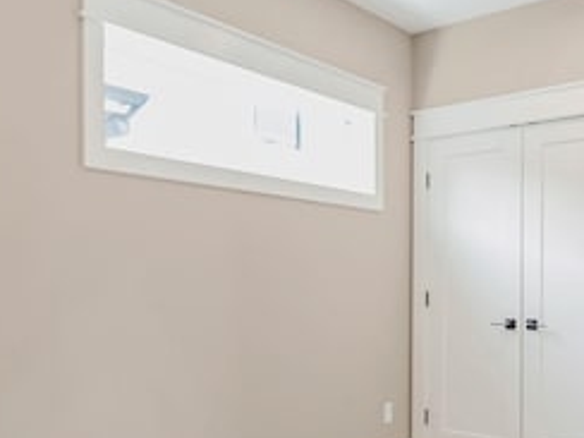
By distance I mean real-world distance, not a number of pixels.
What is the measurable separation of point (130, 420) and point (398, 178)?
258 centimetres

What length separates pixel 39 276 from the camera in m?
2.68

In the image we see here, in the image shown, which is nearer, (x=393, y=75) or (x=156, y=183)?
(x=156, y=183)

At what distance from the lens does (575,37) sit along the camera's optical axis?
4111 millimetres

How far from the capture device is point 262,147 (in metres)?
3.77

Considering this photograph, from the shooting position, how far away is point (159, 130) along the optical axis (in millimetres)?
3278

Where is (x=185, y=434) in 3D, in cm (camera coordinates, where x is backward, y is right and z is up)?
(-313, -50, -103)

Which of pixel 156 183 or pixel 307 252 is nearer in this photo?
pixel 156 183

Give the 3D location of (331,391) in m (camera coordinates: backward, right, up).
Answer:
(-3.96, 0.25, -1.05)

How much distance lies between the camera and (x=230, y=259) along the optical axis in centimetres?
343

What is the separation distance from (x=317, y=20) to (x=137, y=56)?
132 cm

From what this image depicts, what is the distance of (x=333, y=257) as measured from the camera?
4076 millimetres

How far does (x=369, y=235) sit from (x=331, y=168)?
0.50 m

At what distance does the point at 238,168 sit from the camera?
11.7 feet

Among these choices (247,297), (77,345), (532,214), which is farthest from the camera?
(532,214)

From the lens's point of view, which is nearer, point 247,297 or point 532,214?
point 247,297

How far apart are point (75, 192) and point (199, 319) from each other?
0.85 m

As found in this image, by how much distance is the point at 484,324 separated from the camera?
4333mm

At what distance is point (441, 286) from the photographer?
4.56 metres

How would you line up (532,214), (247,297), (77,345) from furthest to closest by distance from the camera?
(532,214), (247,297), (77,345)

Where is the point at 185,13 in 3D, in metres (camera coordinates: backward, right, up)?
(-3.34, -0.50, 0.96)

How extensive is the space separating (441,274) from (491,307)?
0.43 meters

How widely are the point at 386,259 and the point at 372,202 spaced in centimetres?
41
